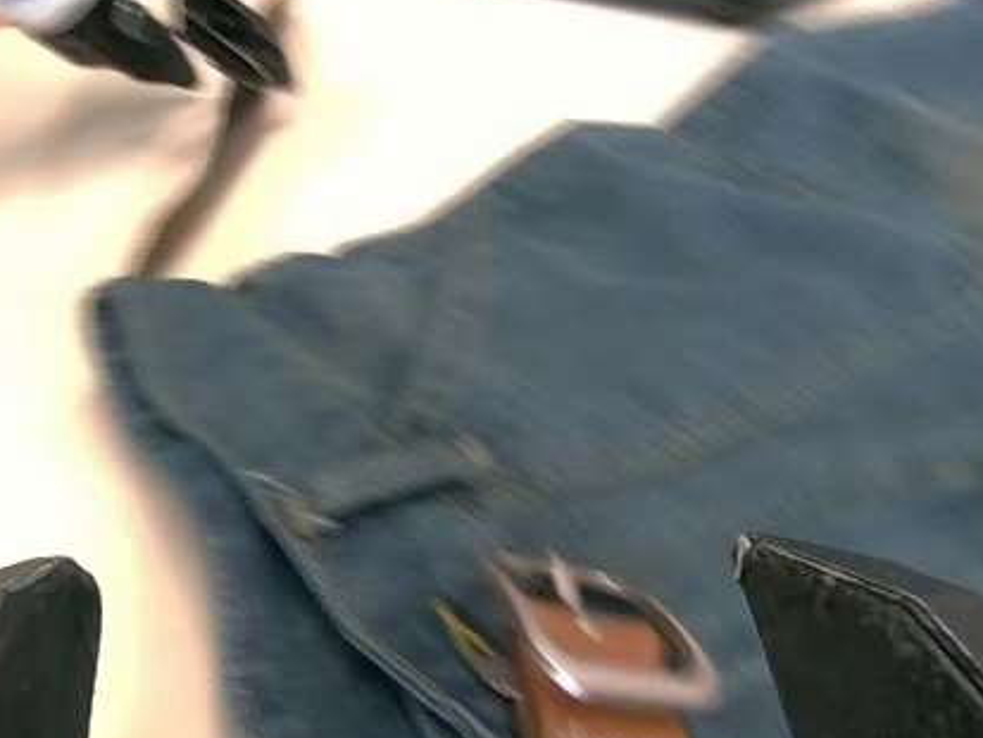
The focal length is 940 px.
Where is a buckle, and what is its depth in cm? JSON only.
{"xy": [562, 605], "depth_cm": 16.9}
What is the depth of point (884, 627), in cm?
7.4
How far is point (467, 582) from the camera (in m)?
0.191
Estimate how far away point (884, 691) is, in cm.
7.4
